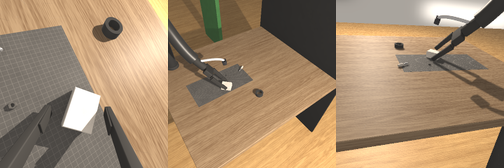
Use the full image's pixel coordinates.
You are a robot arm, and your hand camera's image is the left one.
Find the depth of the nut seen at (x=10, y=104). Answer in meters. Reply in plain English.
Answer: The nut seen at (x=10, y=104) is at a depth of 0.136 m.
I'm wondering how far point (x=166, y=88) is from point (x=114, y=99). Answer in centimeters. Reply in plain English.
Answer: The 3D distance between point (x=114, y=99) and point (x=166, y=88) comes to 16.9 cm.
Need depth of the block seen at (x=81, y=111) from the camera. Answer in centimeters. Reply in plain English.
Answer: The distance between the lens and the block seen at (x=81, y=111) is 13.4 cm.
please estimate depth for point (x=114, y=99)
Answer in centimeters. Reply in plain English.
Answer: In this image, the depth of point (x=114, y=99) is roughly 19.0 cm.
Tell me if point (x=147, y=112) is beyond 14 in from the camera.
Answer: No.
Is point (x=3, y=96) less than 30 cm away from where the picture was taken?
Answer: Yes.
